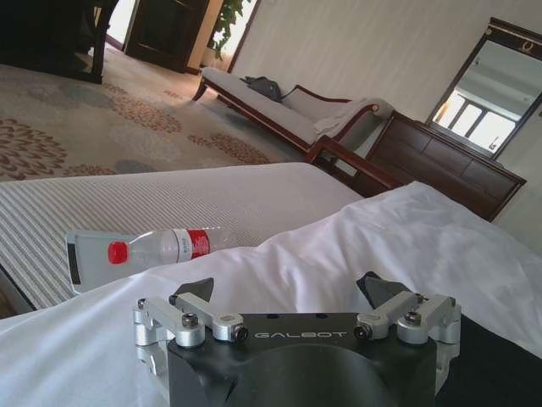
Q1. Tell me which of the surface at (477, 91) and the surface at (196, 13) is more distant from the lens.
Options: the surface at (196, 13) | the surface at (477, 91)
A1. the surface at (196, 13)

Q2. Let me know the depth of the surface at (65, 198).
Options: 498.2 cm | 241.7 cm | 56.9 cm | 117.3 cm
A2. 56.9 cm

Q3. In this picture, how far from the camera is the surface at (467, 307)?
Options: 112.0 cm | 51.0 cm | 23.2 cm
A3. 51.0 cm

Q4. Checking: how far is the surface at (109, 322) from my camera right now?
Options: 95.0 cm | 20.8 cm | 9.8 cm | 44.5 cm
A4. 20.8 cm

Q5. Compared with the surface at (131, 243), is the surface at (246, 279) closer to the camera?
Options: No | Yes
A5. Yes

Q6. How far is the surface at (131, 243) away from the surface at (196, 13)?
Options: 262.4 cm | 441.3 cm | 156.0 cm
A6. 441.3 cm

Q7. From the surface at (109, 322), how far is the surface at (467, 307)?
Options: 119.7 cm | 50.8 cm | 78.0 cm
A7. 50.8 cm

